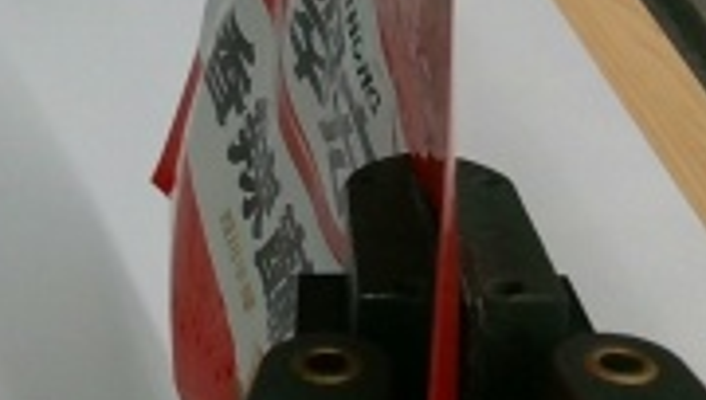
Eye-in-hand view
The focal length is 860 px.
Does the spot at pixel (453, 374) sit beyond the 4 cm mark from the camera?
(A) No
(B) Yes
=> B
Does the packet seen at (323, 56) sit beyond the 6 cm mark from the camera?
(A) No
(B) Yes
=> B
Does the spot at pixel (111, 390) sit beyond the 60 cm mark from the camera?
(A) No
(B) Yes
=> A
